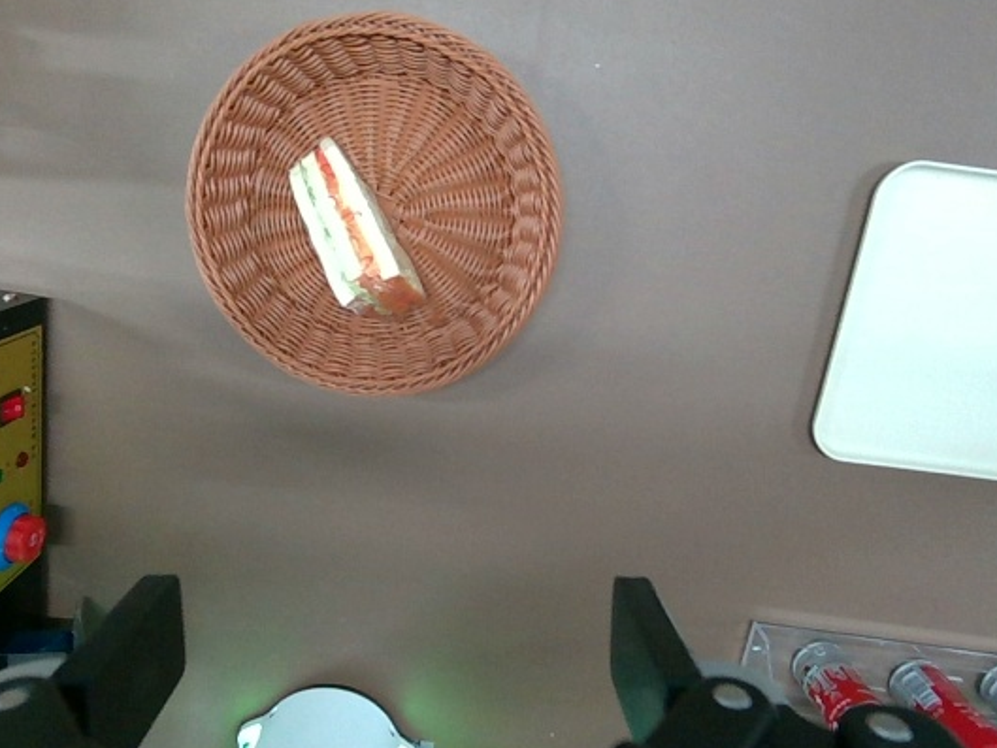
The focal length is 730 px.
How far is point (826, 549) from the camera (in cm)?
69.2
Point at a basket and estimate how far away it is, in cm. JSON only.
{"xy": [428, 117], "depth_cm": 58.5}
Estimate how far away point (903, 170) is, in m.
0.597
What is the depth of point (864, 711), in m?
0.101
